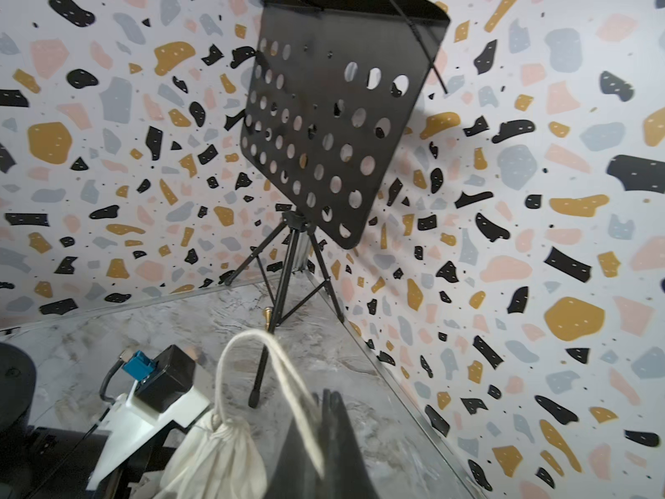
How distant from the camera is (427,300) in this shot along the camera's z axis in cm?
57.2

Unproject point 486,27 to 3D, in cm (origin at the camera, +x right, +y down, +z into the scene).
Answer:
(23.9, -32.2, 44.2)

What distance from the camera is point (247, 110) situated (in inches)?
22.72

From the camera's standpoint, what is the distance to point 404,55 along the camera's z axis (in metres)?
0.305

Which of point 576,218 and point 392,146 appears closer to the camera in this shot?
point 392,146

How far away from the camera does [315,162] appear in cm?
42.3

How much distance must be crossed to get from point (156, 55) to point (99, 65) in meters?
0.085

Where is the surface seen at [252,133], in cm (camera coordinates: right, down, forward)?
(-16.4, -22.2, 56.4)

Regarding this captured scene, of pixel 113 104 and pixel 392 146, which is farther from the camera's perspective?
pixel 113 104

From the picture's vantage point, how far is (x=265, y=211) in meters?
0.741

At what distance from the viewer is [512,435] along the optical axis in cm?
47.4

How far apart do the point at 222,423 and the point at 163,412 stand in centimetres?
4.8

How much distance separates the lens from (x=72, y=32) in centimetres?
39.3

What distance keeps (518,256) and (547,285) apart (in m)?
0.052

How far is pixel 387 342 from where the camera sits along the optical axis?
0.659 m

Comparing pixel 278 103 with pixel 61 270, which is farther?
pixel 61 270

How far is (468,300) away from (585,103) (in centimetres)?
30.5
